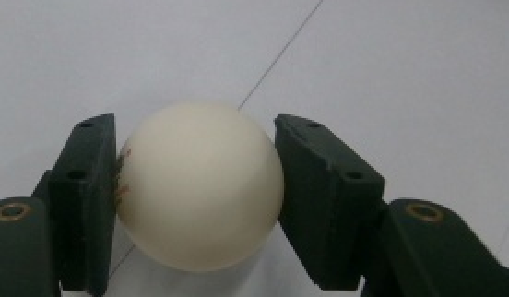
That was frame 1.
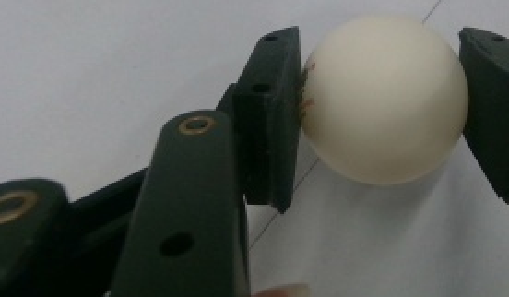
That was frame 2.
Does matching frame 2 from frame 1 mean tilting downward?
yes
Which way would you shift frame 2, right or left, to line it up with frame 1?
left
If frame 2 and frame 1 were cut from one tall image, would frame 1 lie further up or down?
up
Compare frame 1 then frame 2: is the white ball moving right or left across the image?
right
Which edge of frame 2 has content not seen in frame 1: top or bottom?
bottom
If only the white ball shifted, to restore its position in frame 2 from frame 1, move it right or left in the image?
right
